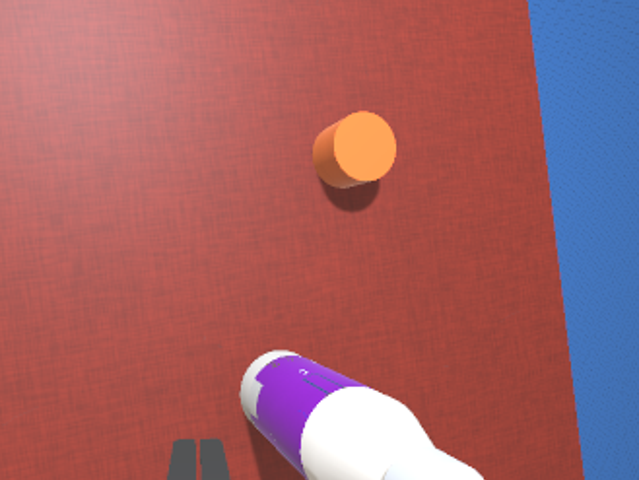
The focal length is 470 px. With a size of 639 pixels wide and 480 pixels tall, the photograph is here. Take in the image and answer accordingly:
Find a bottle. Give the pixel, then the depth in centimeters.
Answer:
(368, 455), 16.7 centimeters

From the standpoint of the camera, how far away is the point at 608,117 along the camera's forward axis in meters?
1.571

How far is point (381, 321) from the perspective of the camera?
0.304m

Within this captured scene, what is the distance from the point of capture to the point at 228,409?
0.838 ft

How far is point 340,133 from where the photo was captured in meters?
0.266

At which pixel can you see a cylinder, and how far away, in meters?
(354, 150), 0.270 meters

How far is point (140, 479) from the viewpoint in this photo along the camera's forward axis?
0.756ft

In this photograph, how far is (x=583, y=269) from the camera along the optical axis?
1509 millimetres

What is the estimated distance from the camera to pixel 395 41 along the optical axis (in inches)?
12.47
